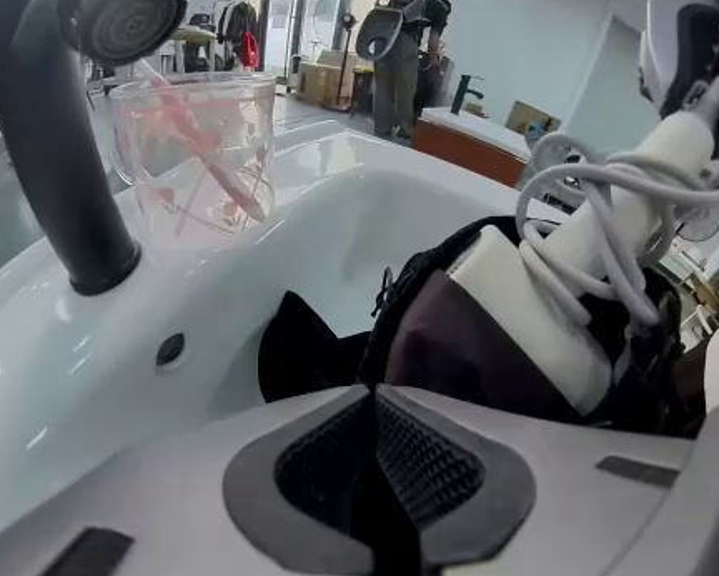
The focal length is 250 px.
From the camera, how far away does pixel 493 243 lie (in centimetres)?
10.8

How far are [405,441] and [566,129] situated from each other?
355.8 cm

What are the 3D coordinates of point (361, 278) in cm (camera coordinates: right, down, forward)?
(0.3, -1.0, 28.8)

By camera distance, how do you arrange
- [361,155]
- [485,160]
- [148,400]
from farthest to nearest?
[485,160] → [361,155] → [148,400]

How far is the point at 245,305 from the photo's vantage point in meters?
0.16

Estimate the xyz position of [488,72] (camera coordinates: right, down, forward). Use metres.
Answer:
(1.427, -2.359, 1.985)

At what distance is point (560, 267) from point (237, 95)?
17.4cm

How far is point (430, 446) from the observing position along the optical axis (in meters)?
0.07

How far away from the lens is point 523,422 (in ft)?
0.21

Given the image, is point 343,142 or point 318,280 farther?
point 343,142

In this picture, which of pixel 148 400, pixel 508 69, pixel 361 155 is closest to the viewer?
pixel 148 400

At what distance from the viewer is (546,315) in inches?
3.91

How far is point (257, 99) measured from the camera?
0.10 metres

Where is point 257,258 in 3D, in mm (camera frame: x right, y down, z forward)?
(-65, -18, 153)

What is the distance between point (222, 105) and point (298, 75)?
3811mm

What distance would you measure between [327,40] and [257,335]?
4.37 m

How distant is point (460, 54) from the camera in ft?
6.42

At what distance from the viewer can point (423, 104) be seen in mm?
2116

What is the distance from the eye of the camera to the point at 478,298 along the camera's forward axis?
0.11 metres

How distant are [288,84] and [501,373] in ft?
13.51

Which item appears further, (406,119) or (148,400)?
(406,119)

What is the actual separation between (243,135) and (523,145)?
1.04 meters

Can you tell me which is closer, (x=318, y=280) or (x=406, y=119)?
(x=318, y=280)
